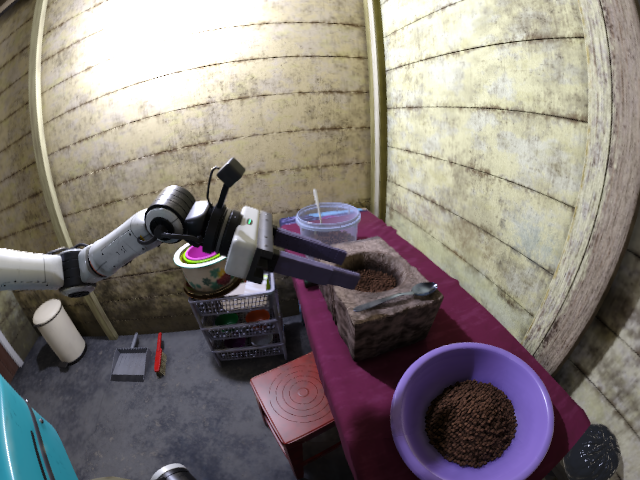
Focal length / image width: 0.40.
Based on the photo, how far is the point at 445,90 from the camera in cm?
61.9

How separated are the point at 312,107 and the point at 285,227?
538 millimetres

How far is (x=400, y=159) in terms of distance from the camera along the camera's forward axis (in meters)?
0.977

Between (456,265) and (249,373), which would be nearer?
(456,265)

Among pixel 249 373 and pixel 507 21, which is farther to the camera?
pixel 249 373

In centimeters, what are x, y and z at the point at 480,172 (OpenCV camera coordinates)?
(42.8, -18.0, 57.7)

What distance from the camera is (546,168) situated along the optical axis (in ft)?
1.227

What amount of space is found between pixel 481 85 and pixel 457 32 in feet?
0.612

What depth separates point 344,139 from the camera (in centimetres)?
110.8

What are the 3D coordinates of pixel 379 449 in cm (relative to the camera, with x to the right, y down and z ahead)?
(9.2, 32.3, 29.7)

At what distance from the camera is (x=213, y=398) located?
3.122 feet

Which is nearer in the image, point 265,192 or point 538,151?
point 538,151

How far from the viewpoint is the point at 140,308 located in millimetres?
1207

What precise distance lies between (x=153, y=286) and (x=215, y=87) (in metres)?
1.044

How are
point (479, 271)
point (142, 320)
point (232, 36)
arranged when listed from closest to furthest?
point (479, 271) < point (232, 36) < point (142, 320)

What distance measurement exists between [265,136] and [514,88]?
3.044 feet

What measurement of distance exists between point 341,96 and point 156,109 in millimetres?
816

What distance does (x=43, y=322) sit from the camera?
0.792m

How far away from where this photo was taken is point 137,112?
0.821 meters

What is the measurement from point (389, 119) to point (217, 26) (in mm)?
852

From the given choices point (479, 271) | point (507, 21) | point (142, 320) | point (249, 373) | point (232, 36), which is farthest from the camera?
point (142, 320)

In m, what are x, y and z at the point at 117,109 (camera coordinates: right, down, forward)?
(-0.894, -0.576, 0.782)

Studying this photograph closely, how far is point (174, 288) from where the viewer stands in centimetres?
121.2
